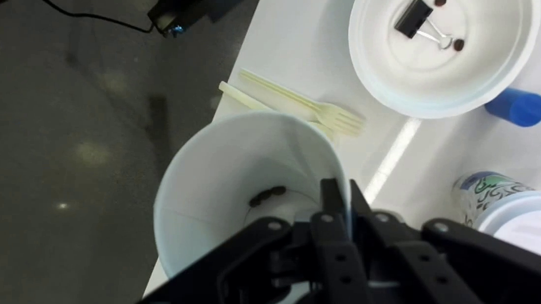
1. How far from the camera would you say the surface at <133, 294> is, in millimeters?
About 1605 mm.
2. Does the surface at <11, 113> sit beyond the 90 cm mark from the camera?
yes
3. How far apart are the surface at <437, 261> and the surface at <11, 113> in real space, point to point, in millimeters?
I get 1710 mm.
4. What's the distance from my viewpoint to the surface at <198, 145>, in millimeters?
Maybe 180 mm.
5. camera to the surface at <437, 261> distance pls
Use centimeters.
Roughly 9.5 cm from the viewpoint.
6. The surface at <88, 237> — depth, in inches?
That's 61.2 in.
